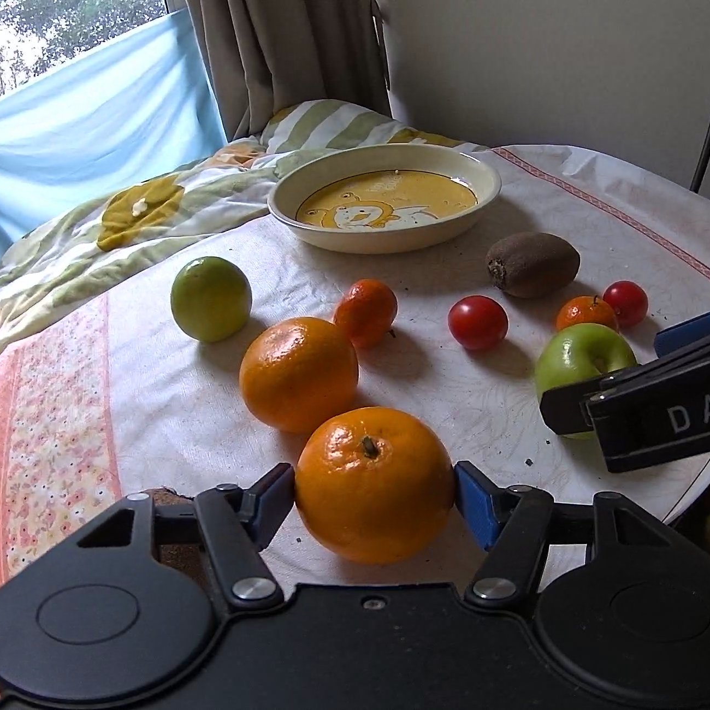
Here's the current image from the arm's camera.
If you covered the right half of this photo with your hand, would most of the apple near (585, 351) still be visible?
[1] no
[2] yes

1

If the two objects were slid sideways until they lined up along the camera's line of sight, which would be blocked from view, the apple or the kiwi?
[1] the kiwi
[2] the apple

1

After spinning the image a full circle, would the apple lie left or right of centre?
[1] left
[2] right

2

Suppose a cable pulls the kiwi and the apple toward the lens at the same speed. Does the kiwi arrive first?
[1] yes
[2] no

2

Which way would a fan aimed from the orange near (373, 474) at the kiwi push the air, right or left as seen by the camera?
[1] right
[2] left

1

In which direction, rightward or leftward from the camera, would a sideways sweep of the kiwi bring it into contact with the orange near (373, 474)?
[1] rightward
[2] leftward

2

